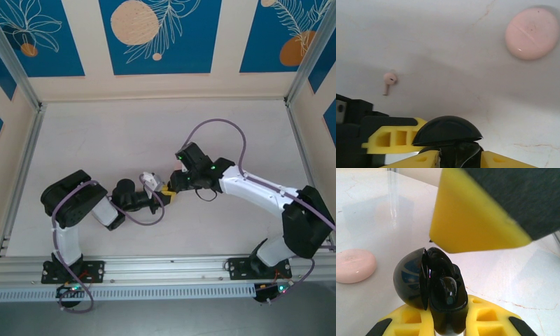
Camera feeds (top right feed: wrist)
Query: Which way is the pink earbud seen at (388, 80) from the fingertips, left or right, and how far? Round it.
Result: Left 9 cm.
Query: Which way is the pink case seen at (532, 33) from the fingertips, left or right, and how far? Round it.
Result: Right 7 cm.
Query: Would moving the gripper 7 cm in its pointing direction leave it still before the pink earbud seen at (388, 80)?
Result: Yes.
